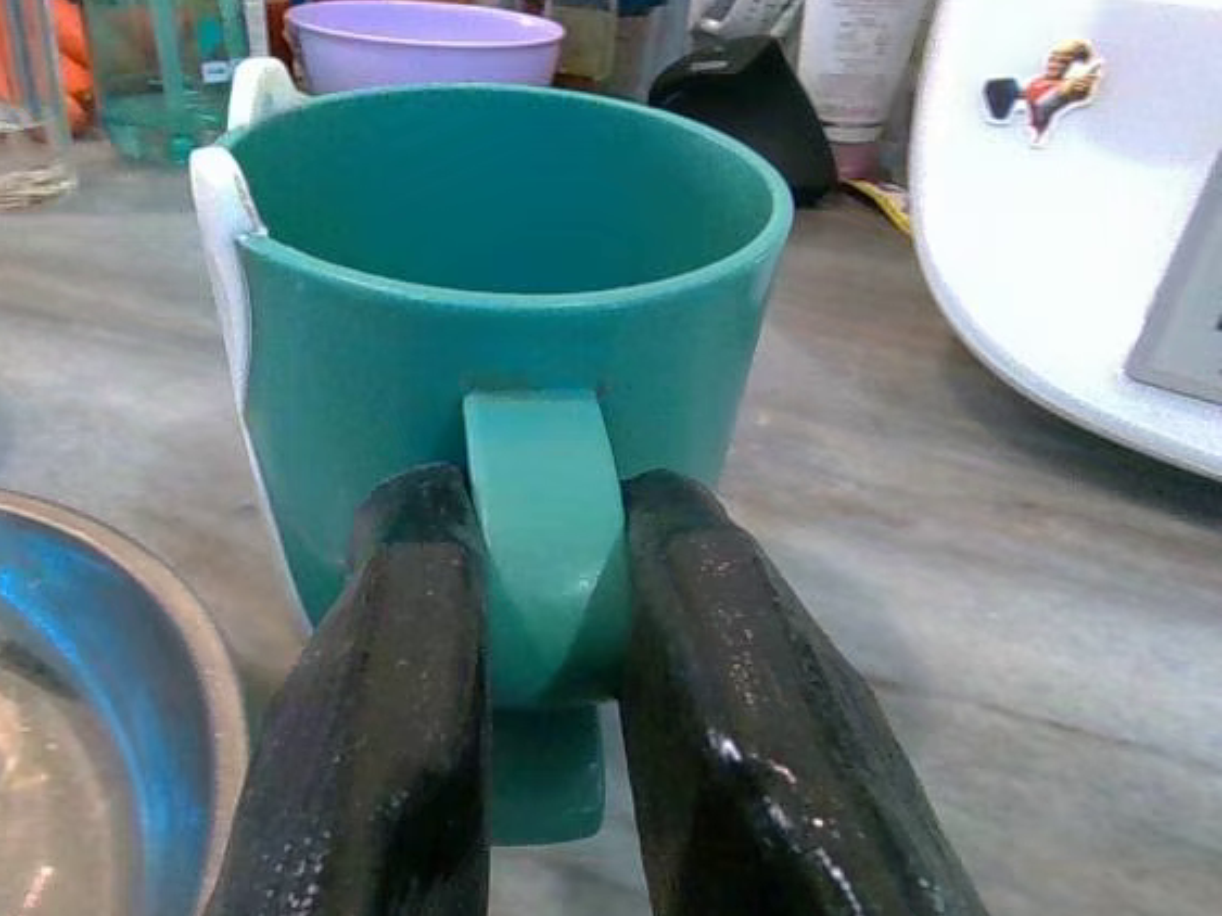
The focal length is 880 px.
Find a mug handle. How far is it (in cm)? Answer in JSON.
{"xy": [543, 480], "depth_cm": 8.5}
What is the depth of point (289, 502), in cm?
13.4
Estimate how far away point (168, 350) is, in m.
0.268
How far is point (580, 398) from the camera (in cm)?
9.6
